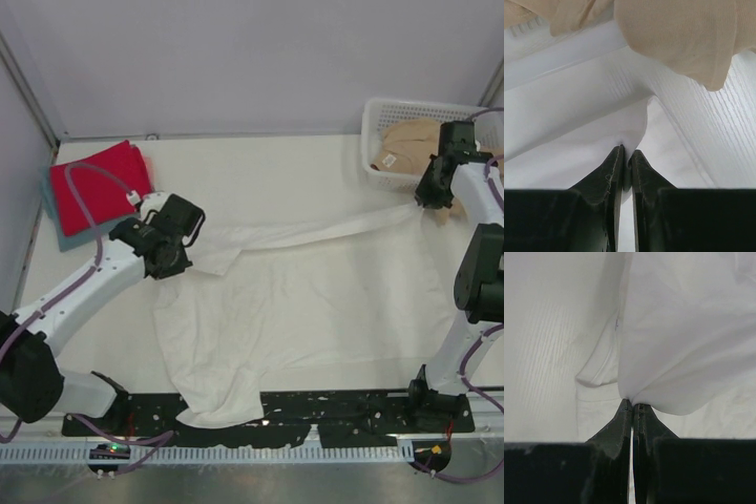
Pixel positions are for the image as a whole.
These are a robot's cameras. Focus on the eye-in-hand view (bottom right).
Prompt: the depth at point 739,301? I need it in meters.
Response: 0.225 meters

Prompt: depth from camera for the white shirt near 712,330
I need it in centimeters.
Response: 22.5 centimeters

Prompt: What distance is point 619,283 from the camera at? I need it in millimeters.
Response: 235 millimeters

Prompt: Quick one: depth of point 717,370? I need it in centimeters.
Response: 23.4 centimeters

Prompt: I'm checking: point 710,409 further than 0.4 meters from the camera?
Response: nope

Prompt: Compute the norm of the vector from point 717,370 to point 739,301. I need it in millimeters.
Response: 74 millimeters

